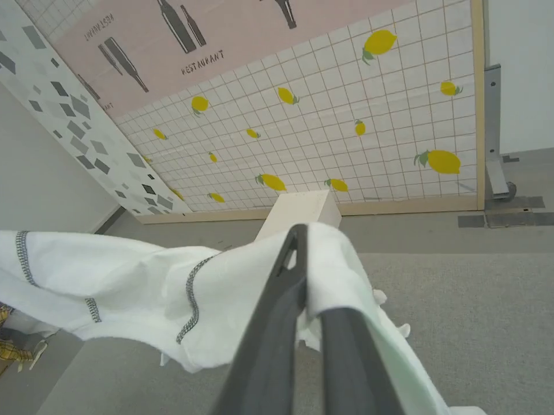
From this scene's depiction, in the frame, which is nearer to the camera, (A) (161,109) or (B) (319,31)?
(B) (319,31)

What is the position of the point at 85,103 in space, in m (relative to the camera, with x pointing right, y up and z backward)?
(-0.772, 0.422, -1.182)

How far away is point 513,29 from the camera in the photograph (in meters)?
0.646

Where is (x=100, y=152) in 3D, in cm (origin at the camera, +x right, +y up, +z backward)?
(-84.2, 26.5, -140.8)

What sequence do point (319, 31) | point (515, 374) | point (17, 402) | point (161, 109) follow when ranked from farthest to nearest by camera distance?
point (17, 402)
point (161, 109)
point (319, 31)
point (515, 374)

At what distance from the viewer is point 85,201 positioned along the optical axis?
6.458 ft

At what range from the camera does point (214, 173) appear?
120.5 cm

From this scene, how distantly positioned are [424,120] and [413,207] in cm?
32.1

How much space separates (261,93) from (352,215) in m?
0.549

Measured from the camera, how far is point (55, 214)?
1.822 m

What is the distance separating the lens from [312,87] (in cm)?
77.6

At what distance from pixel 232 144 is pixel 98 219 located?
148.9 cm

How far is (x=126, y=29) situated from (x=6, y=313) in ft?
4.323

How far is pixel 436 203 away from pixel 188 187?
1035mm

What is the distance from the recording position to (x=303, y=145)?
0.929 metres

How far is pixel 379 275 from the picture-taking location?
0.435m

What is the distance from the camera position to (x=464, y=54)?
579 millimetres

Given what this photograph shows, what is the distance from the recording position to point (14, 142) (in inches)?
64.54

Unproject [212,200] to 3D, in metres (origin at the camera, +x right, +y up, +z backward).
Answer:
(-0.299, 0.032, -1.360)

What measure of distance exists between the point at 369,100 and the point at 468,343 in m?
0.613

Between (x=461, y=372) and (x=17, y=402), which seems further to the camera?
(x=17, y=402)

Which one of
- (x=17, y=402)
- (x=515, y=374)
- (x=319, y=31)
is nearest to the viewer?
(x=515, y=374)

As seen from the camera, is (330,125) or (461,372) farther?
(330,125)
